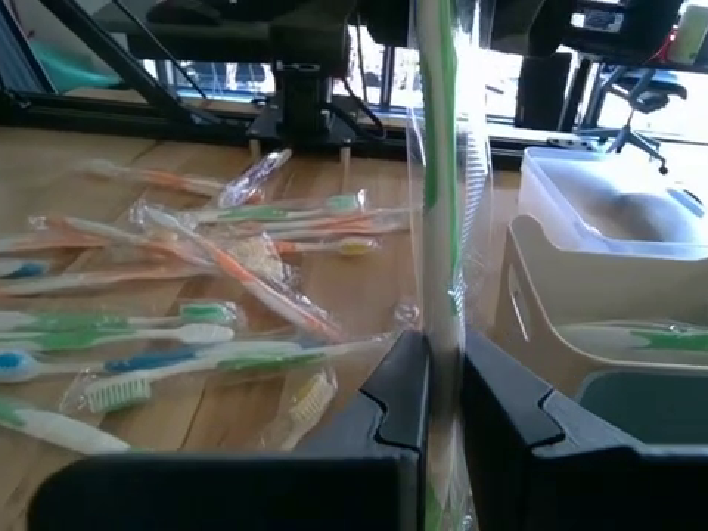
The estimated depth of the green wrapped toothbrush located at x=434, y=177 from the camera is 9 cm.
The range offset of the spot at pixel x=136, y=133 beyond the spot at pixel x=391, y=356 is 51 cm.
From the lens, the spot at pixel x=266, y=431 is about 25 cm away.
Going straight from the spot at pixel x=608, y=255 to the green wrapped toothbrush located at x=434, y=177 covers 28 cm.
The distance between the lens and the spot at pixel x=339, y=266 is 38 cm.
